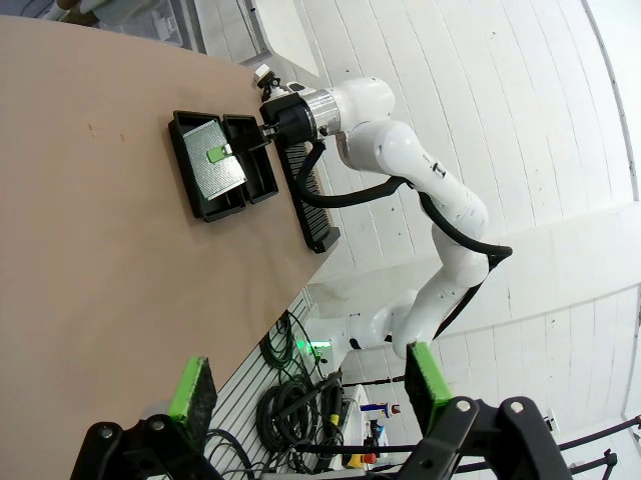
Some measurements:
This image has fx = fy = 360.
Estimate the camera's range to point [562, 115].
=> The camera is 1.703m from point [562, 115].
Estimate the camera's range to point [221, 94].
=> The camera is 0.713m from point [221, 94].
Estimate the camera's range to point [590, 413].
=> The camera is 2.121m from point [590, 413].
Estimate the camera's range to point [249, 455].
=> The camera is 0.742m from point [249, 455].
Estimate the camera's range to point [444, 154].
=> The camera is 2.018m from point [444, 154].
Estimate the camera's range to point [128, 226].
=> The camera is 0.427m from point [128, 226].
